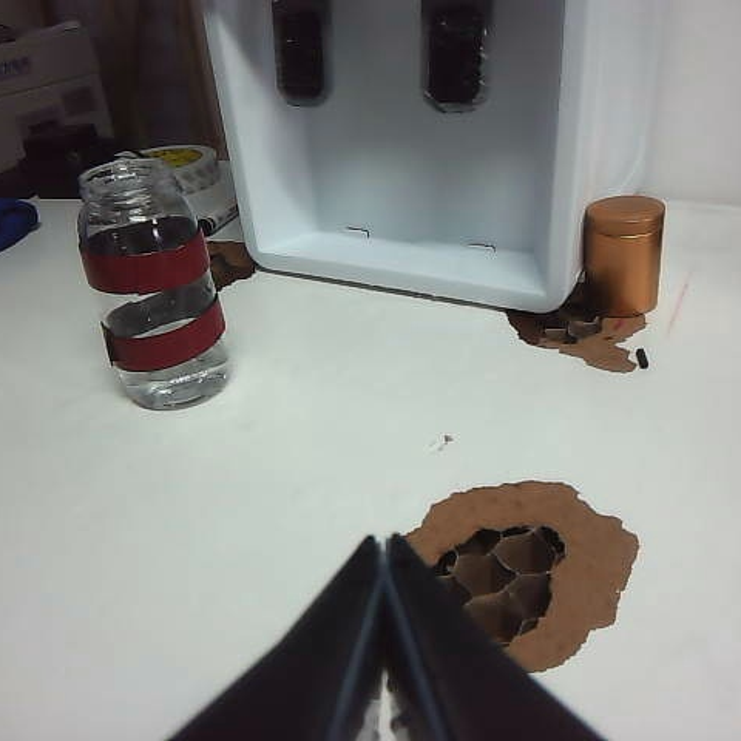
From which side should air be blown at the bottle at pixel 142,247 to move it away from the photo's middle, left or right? Right.
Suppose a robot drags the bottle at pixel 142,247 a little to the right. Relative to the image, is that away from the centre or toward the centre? Toward the centre.
